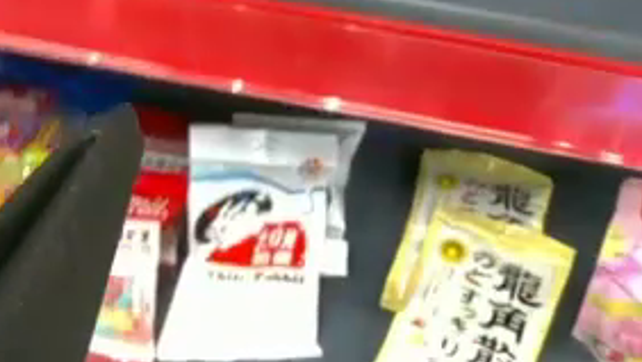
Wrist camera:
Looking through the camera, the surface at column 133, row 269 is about 664 millimeters away.
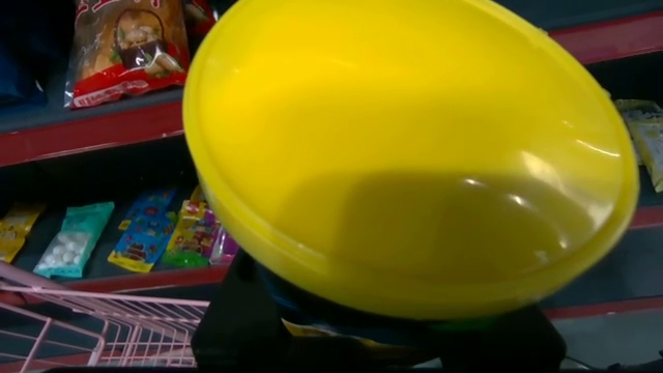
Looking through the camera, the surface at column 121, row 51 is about 405 millimeters away.
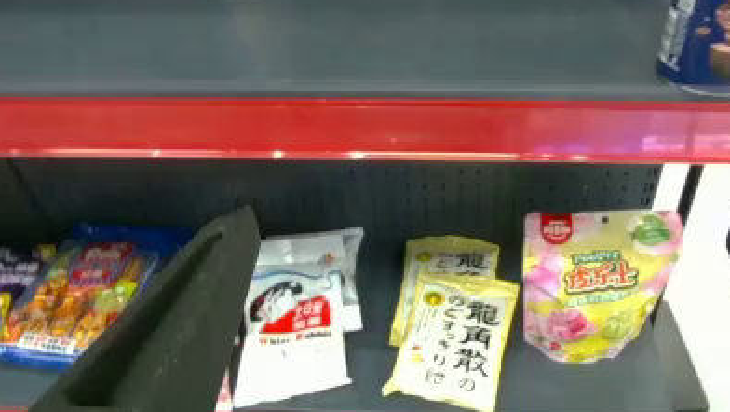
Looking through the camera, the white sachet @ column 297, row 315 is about 761 millimeters away.
